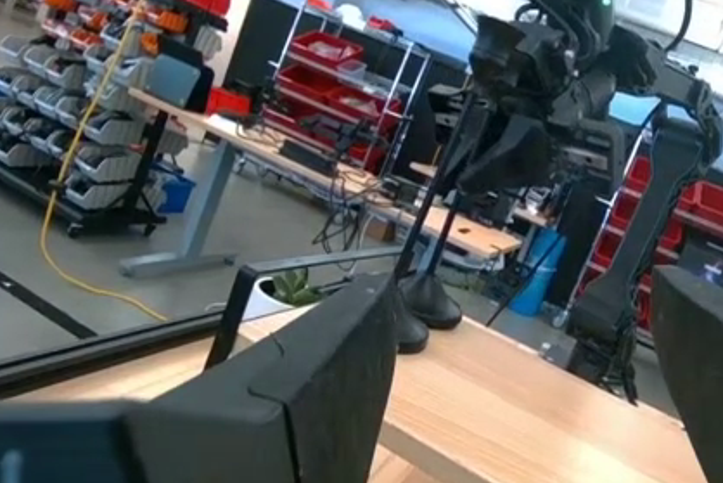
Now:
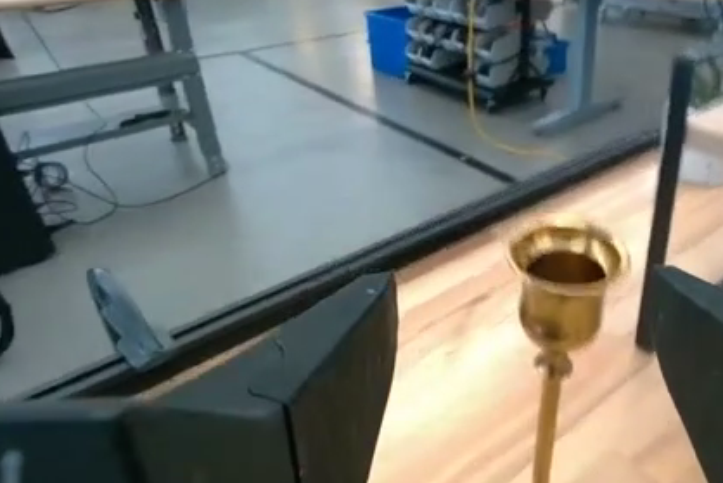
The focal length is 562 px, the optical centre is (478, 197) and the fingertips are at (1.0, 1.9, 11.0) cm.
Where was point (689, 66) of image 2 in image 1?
[252, 278]
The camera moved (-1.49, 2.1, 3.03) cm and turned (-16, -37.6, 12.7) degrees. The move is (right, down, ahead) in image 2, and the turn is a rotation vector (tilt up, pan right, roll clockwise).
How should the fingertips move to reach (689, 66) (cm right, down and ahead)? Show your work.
Match in image 1: (252, 278)
Lens distortion: small
With the camera's turn undone = (252, 278) rotated by (16, 37.6, -12.7) degrees = (640, 120)
Parallax in y = 120 − 66 = 54 px
Pixels from centre = 120 − 197 = -77 px
Depth = (focal length × move down − pixels from centre × move ahead) / parallax = (562 × 2.1 − (-77) × 3.03) / 54 = (1180.2 − (-233.31)) / 54 = 1413.51 / 54 = 26.2 cm
Right of the camera = (x − centre x) × depth / focal length = (689 − 478) × 26.2 / 562 = 9.8 cm
Down from the camera = (y − centre y) × depth / focal length = (66 − 197) × 26.2 / 562 = -6.1 cm
Offset = (right, down, depth) − fingertips = (9.8, -6.1, 26.2) − (1.0, 1.9, 11.0) = (8.8, -8.0, 15.2) cm
Would the fingertips close on that exact spot? no
